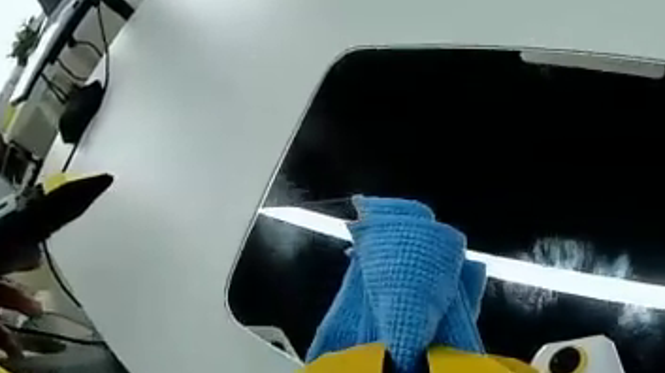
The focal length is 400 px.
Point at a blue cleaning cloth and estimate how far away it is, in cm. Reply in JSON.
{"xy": [409, 294], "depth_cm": 10.1}
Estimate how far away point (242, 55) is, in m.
0.29
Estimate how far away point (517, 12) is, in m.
0.19
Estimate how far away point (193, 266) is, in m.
0.20
